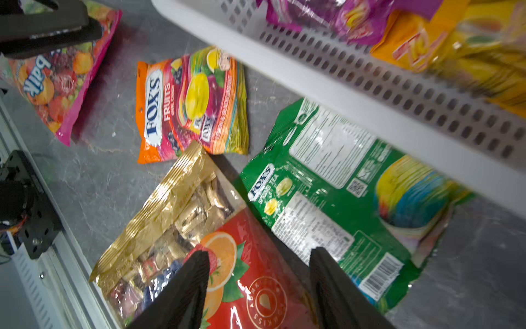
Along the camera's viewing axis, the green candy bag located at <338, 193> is 16.4 cm out.
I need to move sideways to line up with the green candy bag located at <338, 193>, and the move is 7.0 cm right.
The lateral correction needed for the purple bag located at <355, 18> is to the right.
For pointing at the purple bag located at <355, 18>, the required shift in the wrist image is up.
